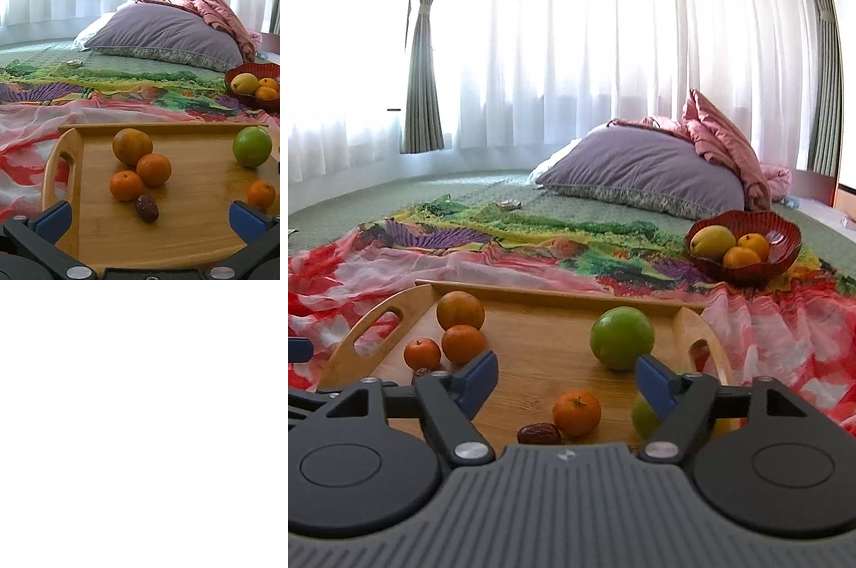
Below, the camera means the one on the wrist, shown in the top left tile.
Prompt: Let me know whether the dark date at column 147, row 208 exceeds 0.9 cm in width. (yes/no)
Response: yes

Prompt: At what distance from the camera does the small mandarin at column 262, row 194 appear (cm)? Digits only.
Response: 25.1

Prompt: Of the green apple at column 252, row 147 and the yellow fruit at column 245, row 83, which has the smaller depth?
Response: green apple

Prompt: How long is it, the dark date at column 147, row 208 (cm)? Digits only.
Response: 3.0

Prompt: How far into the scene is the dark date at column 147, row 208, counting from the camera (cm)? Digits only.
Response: 23.3

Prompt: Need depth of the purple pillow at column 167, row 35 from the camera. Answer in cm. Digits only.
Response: 90.8

